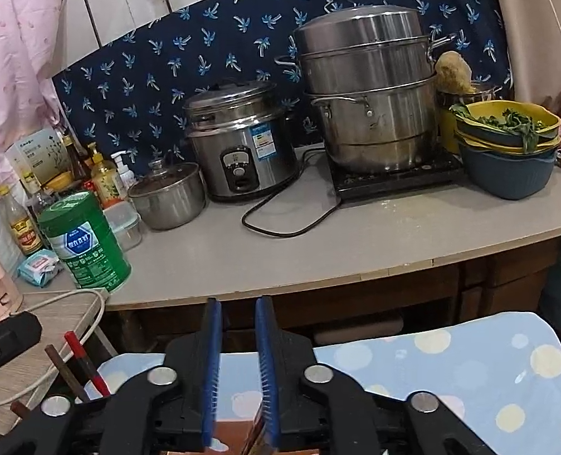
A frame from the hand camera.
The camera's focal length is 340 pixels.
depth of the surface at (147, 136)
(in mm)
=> Approx. 1067 millimeters.
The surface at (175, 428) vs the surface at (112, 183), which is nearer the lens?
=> The surface at (175, 428).
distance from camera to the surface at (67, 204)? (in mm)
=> Approx. 549 millimeters.
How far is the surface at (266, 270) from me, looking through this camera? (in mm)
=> Approx. 567 millimeters.
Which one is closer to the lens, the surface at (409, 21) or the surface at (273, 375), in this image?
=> The surface at (273, 375).
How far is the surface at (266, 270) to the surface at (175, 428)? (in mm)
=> Approx. 506 millimeters.
